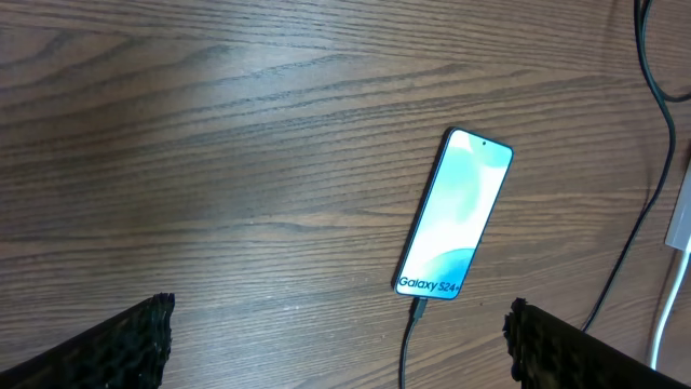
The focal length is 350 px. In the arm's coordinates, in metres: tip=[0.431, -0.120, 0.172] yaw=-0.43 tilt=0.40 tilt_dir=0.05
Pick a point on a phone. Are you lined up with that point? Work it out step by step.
Phone: at (473, 158)
Going straight down, the gripper lands at: (259, 178)
Error right in the picture ≈ 0.183 m
Error up in the picture ≈ 0.008 m
Picture right, in the arm's axes = (cos(yaw), sin(yaw)) = (cos(-0.43), sin(-0.43)) = (0.909, -0.417)
Picture up, in the arm's axes = (-sin(yaw), cos(yaw)) = (0.417, 0.909)
Move = error right * picture right + error up * picture up = 0.183 * (0.909, -0.417) + 0.008 * (0.417, 0.909) = (0.170, -0.069) m
Goal = tip + move = (0.431, -0.120) + (0.170, -0.069) = (0.601, -0.189) m
Length of the move = sqrt(0.170^2 + (-0.069)^2) = 0.183 m
Lined up (within 0.02 m)? 0.183 >= 0.02, so no
